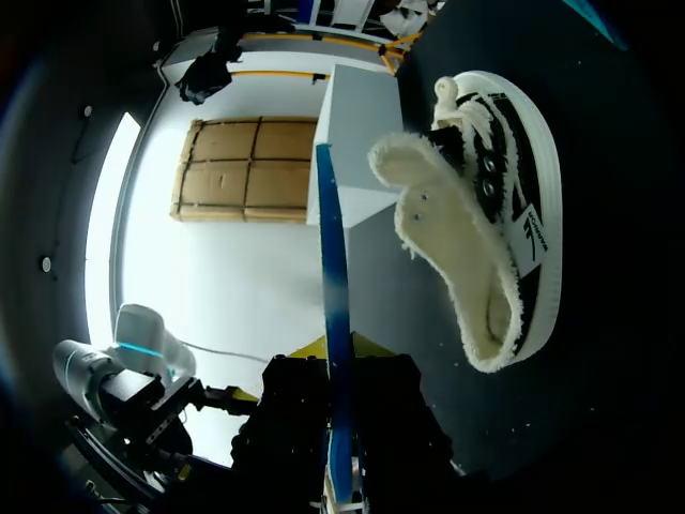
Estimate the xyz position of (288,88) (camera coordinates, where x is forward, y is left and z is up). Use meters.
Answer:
(1.512, 0.464, 1.407)

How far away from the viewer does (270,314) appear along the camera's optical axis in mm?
1473

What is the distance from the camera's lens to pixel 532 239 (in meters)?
0.098

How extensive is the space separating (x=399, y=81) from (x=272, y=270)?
53.69 inches

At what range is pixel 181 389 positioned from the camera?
6.17 inches

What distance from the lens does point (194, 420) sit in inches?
45.14

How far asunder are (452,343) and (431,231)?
0.487ft

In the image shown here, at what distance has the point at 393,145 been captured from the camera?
0.111 meters

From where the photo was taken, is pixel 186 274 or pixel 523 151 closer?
pixel 523 151

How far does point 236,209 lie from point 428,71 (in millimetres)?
1393

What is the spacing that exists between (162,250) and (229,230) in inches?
23.80

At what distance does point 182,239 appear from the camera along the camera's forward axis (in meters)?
1.368

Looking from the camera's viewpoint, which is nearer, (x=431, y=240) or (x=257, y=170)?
(x=431, y=240)

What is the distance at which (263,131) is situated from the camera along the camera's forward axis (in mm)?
1426

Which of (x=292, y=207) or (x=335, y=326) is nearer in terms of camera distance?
(x=335, y=326)

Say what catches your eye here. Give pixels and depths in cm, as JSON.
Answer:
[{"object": "shoe", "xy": [503, 205], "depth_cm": 9.7}]

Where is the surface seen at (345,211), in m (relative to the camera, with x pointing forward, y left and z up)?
(0.504, -0.004, 0.096)

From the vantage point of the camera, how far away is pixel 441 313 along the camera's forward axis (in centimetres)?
25.7
